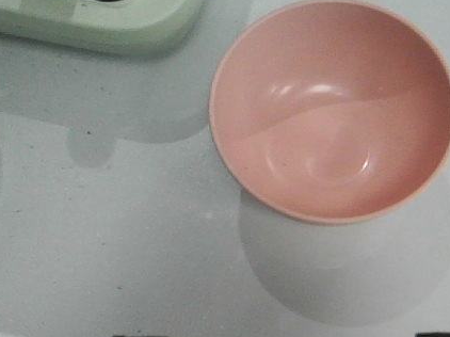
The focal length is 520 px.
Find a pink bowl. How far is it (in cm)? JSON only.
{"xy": [333, 106], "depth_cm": 32.5}
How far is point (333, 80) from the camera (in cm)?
32.5
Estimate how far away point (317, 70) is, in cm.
31.9
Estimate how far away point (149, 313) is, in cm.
31.5
